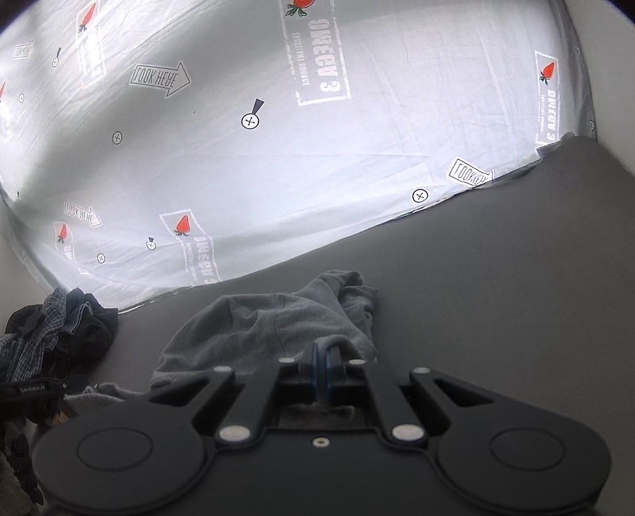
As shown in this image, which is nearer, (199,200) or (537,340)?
(537,340)

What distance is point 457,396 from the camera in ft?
0.246

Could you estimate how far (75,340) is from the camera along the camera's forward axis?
54.3cm

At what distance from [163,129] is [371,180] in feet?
1.289

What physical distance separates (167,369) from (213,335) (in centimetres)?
8.7

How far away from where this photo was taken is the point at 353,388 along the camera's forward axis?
9.1cm

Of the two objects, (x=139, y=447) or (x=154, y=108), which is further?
(x=154, y=108)

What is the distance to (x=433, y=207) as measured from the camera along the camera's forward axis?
550mm

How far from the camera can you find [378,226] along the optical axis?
0.570 m

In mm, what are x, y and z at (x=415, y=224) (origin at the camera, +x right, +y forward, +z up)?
(167, 525, 93)

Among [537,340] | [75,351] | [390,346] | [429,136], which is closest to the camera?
[537,340]

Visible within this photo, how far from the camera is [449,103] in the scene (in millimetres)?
418

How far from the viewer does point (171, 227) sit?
0.565 m

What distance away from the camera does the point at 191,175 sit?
0.481m

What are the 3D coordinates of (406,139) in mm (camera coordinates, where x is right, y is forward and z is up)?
(139, 456, 233)

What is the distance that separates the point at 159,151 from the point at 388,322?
49.2 cm

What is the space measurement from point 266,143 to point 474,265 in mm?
373

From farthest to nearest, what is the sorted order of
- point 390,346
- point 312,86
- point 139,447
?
point 312,86 → point 390,346 → point 139,447

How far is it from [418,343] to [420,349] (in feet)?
0.033

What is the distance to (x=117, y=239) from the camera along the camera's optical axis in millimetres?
592

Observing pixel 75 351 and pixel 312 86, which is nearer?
pixel 312 86

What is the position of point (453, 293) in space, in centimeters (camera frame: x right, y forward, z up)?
(16.6, 35.7, -2.4)

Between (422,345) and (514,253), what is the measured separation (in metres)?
0.204
